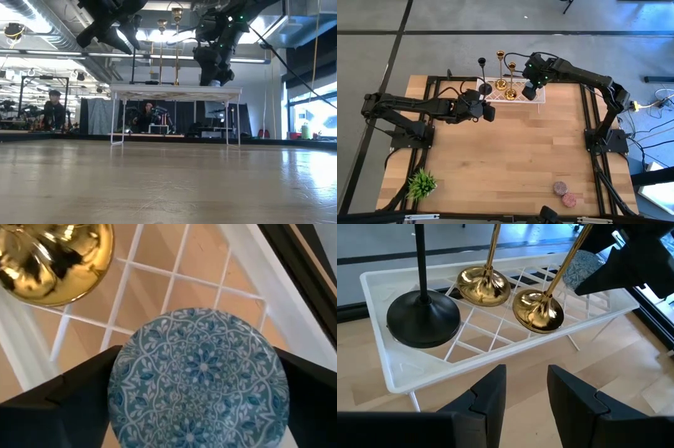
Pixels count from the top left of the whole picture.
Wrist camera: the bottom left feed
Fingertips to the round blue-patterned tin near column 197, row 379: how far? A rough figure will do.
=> About 0.03 meters.
